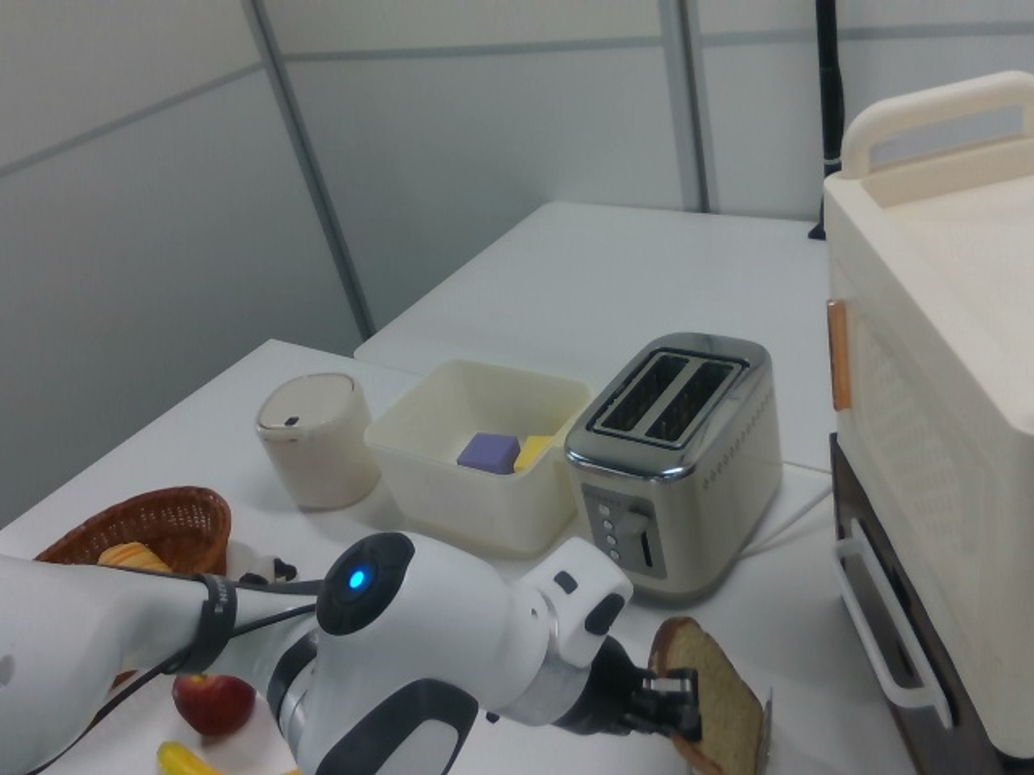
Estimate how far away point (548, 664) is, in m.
0.639
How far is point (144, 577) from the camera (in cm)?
59.6
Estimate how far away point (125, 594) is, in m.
0.543
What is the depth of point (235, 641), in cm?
65.0
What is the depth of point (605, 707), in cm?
68.9
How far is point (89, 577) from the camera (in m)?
0.531
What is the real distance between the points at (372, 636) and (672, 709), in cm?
30.4
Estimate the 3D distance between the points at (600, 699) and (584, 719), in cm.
1.9
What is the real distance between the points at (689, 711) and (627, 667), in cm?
6.5
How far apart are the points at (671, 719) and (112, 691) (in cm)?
42.7
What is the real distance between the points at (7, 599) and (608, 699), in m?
0.397
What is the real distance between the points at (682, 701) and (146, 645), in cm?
37.3
